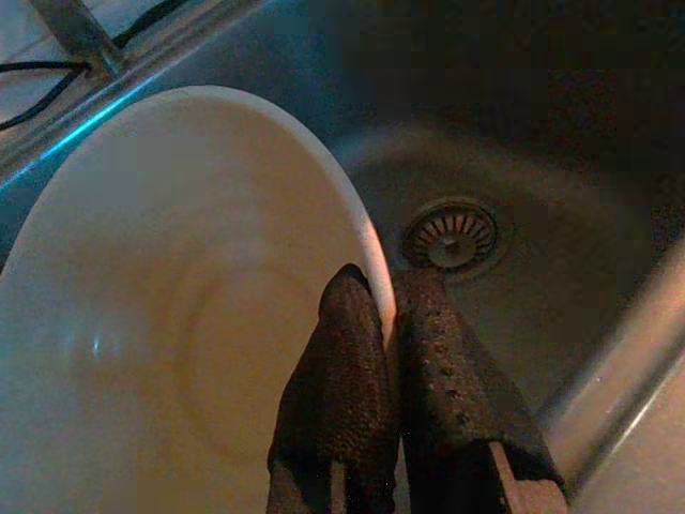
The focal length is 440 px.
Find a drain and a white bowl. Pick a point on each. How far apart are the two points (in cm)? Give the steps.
Drain: pixel (453, 238), depth ≈ 38.1 cm
White bowl: pixel (177, 252), depth ≈ 15.9 cm
Difference in the image plane ≈ 15.9 cm
Depth difference = 38.1 - 15.9 = 22.2 cm
Total distance = √(difference in the image plane² + depth difference²) = √(15.9² + 22.2²) = 27.3 cm
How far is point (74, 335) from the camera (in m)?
0.156
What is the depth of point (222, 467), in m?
0.150
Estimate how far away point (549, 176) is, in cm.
36.4
